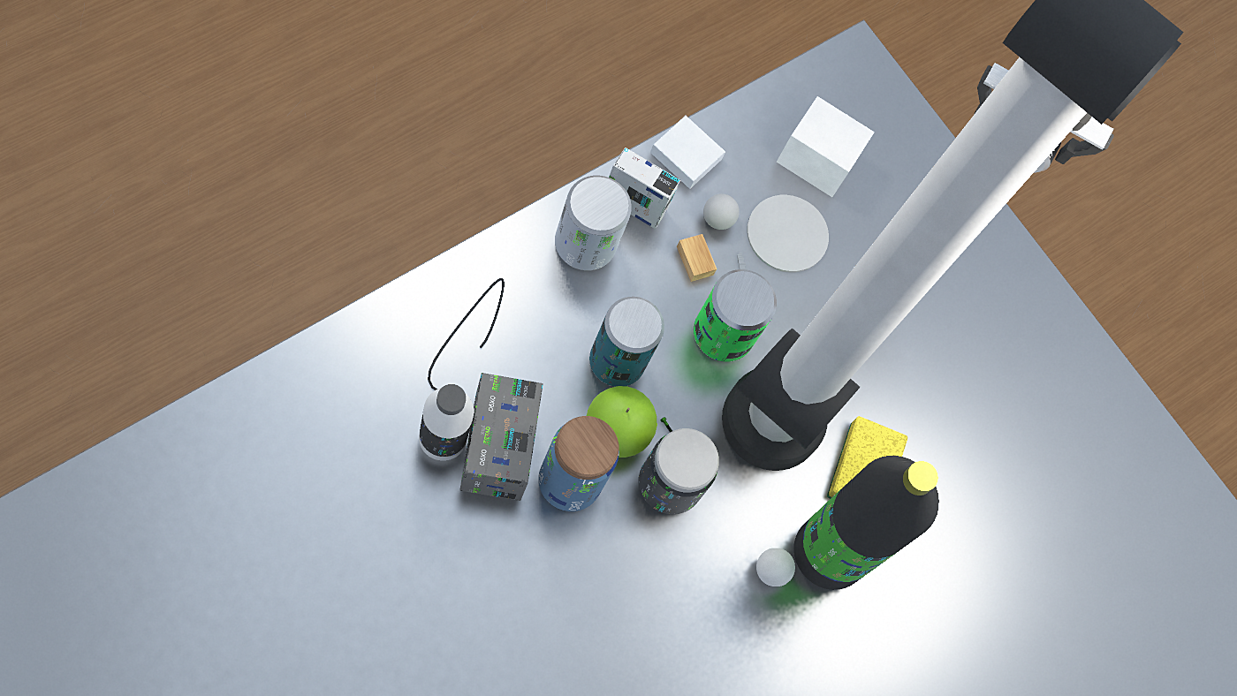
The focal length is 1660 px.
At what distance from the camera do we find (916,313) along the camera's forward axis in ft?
6.553

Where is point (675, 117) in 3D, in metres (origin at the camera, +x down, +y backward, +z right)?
(-0.404, -2.892, 0.100)

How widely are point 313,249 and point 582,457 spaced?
1.112 m

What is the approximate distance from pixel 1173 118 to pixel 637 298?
1.652 meters

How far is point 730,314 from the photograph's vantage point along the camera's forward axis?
1834mm

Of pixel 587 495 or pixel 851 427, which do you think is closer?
pixel 587 495

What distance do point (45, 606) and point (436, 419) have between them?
447 mm

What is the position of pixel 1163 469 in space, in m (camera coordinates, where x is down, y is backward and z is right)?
(0.145, -1.979, 0.651)

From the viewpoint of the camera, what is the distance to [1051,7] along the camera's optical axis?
1.220 metres

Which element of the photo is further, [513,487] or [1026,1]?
[1026,1]

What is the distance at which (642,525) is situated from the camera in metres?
1.848

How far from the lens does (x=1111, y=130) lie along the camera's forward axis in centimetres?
163.3

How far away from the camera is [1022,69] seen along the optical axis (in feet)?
4.225

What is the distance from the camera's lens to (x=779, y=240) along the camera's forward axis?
1996 millimetres

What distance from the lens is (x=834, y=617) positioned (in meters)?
1.847

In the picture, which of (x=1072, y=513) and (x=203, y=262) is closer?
(x=1072, y=513)

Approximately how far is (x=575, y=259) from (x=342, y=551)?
1.405 ft
